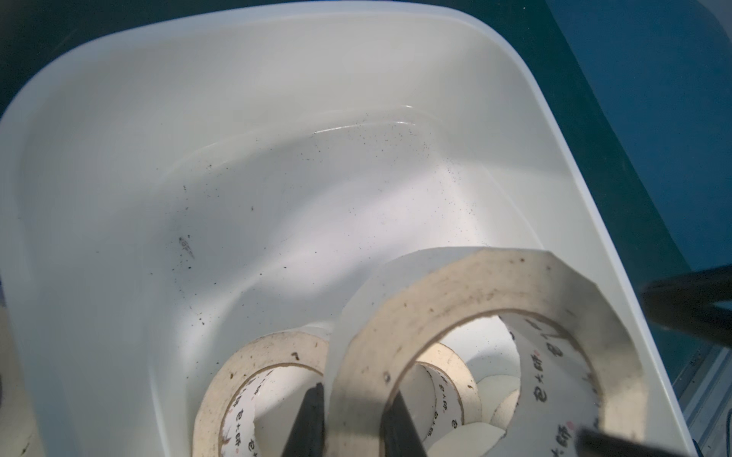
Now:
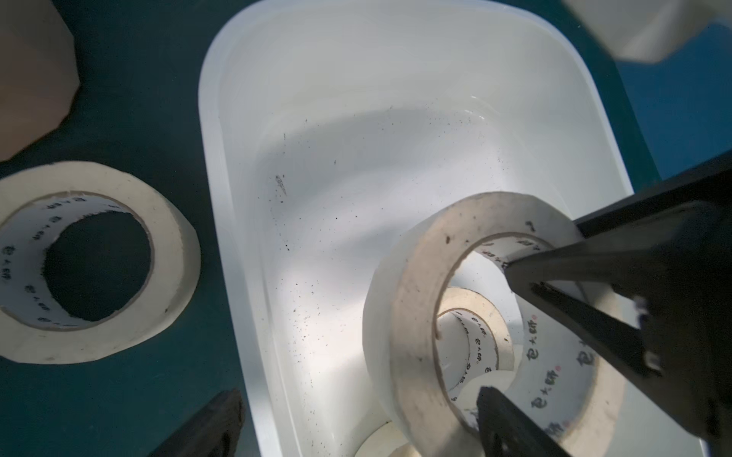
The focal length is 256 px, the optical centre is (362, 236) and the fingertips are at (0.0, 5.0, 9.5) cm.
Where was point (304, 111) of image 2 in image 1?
[205, 154]
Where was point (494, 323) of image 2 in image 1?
[453, 371]
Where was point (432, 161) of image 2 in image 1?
[371, 186]
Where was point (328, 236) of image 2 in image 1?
[252, 297]
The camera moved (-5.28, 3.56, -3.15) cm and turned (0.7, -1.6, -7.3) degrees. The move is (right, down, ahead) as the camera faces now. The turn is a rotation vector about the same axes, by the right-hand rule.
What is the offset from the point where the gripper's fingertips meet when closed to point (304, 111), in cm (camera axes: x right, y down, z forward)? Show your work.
Same point in image 1: (205, 154)
Lens distortion: small
Corrected for the turn = (205, 154) rotated by (-0.7, 1.6, 7.3) degrees = (226, 140)
Parallax in x = 226 - 304 = -78 px
Pixels from centre = 226 - 362 = -136 px
Depth = (focal length * move right - pixels from centre * move ahead) / parallax = (256 * (-5.28) - (-136) * (-3.15)) / (-78) = (-1351.68 - 428.4) / (-78) = -1780.08 / (-78) = 22.8 cm
Right of the camera ~ -5.2 cm
Down from the camera ~ -10.4 cm
Offset = (right, down, depth) - fingertips = (-5.2, -10.4, 22.8) - (0.0, 5.0, 9.5) = (-5.2, -15.4, 13.3) cm
If I closed now, would that point be between the fingertips? no
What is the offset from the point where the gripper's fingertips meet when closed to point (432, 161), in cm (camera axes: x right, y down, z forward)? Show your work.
Same point in image 1: (371, 186)
Lens distortion: small
Corrected for the turn = (371, 186) rotated by (-0.7, 1.6, 7.3) degrees = (384, 191)
Parallax in x = 384 - 432 = -48 px
Pixels from centre = 384 - 362 = 22 px
Depth = (focal length * move right - pixels from centre * move ahead) / parallax = (256 * (-5.28) - 22 * (-3.15)) / (-48) = (-1351.68 - (-69.3)) / (-48) = -1282.38 / (-48) = 26.7 cm
Right of the camera ~ 7.3 cm
Down from the camera ~ -7.3 cm
Offset = (right, down, depth) - fingertips = (7.3, -7.3, 26.7) - (0.0, 5.0, 9.5) = (7.3, -12.3, 17.2) cm
If I closed now, would that point be between the fingertips? no
